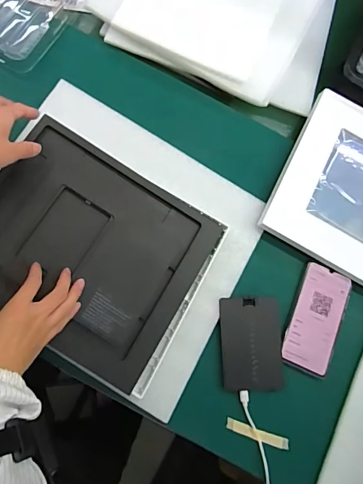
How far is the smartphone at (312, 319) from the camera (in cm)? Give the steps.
Edge pixels: (333, 271), (300, 368)
True size parallel to the image plane ≈ 14.4 cm
Size in pixels = √((333 − 300)² + (368 − 271)²) = 102 px
Focal length ≈ 380 px
Distance = focal length × true size / size in pixels = 380 × 14.4 / 102 = 53.6 cm
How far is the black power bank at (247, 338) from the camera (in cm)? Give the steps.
Edge pixels: (247, 297), (252, 392)
True size parallel to the image plane ≈ 12.8 cm
Size in pixels = √((252 − 247)² + (392 − 297)²) = 95 px
Distance = focal length × true size / size in pixels = 380 × 12.8 / 95 = 51.2 cm
